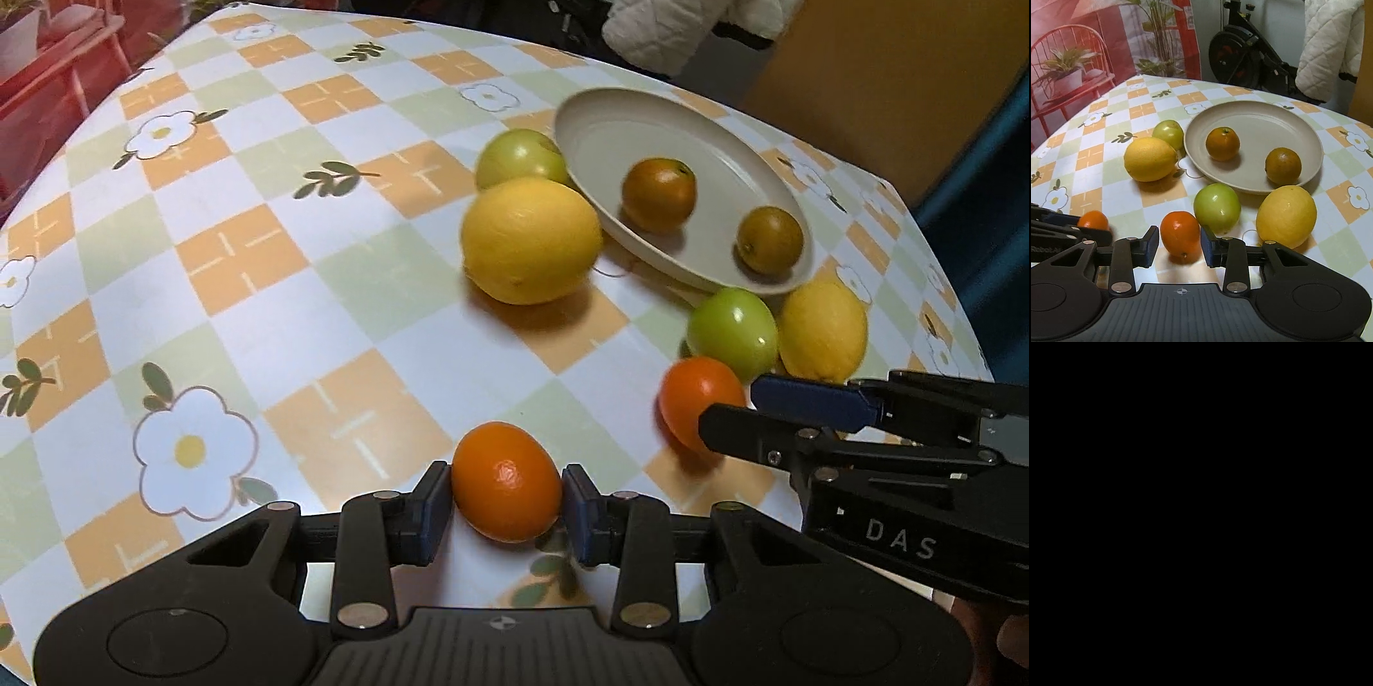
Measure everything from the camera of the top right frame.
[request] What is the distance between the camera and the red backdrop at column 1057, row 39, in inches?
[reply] 21.0 inches
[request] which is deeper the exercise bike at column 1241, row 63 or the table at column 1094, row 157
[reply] the exercise bike
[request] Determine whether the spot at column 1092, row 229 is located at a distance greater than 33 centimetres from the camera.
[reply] no
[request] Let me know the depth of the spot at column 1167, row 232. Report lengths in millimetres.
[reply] 168 millimetres
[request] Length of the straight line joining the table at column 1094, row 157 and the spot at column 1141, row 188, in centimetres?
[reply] 12.7 centimetres
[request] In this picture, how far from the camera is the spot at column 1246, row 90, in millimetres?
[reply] 427 millimetres
